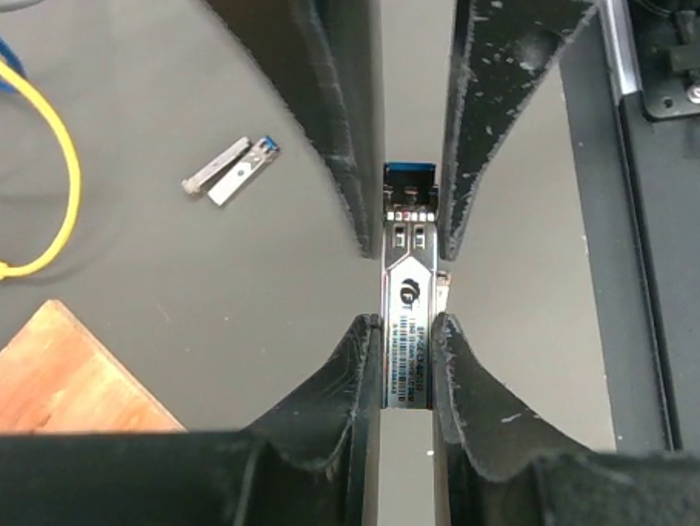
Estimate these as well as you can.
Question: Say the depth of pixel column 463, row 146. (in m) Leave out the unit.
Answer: 0.120

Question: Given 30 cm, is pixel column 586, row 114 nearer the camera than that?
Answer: No.

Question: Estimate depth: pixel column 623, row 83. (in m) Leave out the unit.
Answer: 0.400

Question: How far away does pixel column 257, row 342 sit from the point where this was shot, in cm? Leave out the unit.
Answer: 42.4

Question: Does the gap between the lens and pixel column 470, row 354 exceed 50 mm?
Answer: Yes.

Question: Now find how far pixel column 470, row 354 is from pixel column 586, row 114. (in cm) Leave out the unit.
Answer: 35.3

